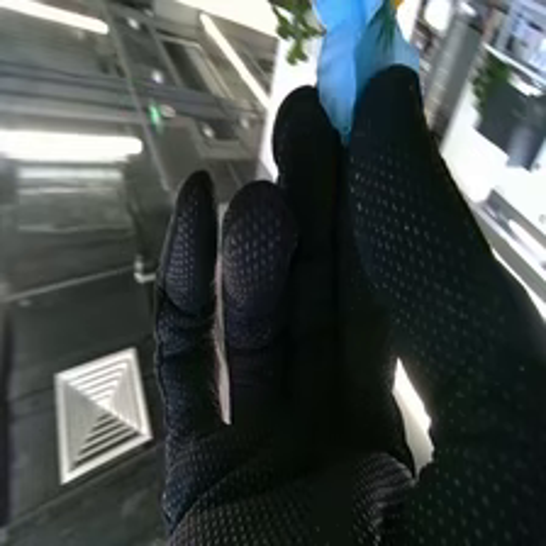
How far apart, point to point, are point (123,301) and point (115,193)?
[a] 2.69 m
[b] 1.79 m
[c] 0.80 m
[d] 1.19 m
c
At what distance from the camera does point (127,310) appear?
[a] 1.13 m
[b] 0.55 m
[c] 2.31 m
c
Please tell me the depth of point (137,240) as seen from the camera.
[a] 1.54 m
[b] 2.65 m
b
